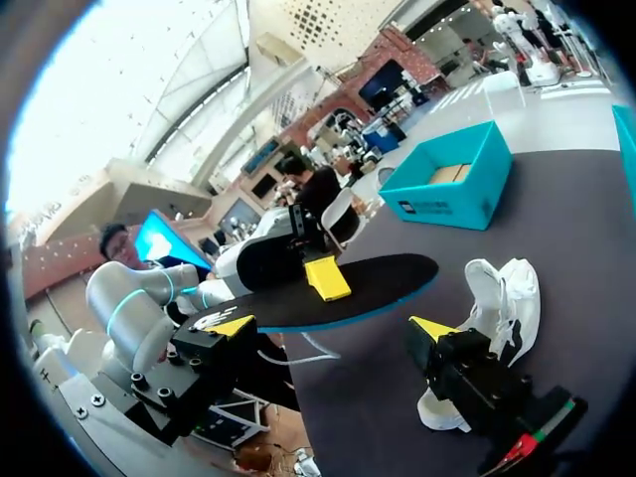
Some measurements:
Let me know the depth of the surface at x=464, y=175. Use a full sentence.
In this image, the depth of the surface at x=464, y=175 is roughly 0.571 m.
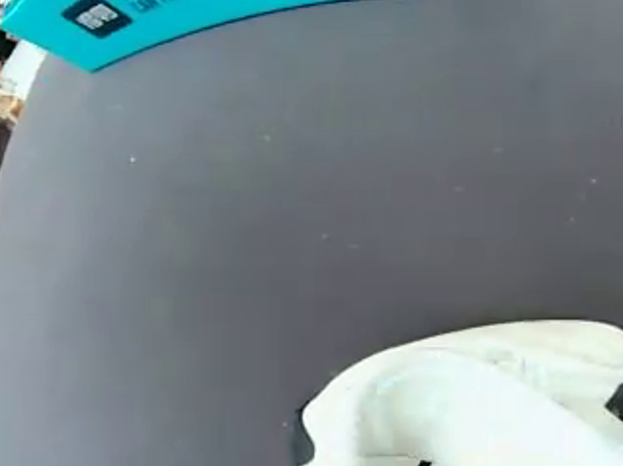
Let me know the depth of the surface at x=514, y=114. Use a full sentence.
In this image, the depth of the surface at x=514, y=114 is roughly 0.192 m.
